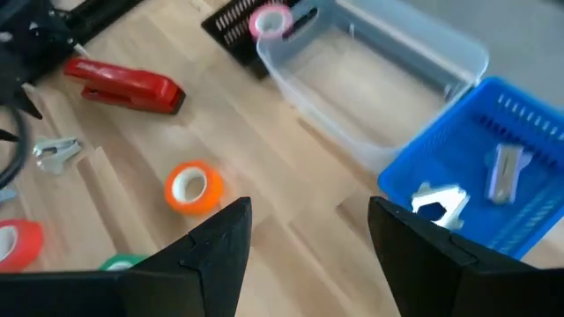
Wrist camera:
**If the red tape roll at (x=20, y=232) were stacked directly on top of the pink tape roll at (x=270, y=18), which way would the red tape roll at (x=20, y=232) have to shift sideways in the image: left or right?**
right

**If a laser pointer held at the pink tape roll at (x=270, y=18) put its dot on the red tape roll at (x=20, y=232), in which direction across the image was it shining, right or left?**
left

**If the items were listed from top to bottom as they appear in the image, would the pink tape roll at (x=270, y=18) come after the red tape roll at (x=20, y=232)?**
no

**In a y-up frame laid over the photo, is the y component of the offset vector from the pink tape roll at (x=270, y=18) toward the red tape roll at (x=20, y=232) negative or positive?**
negative

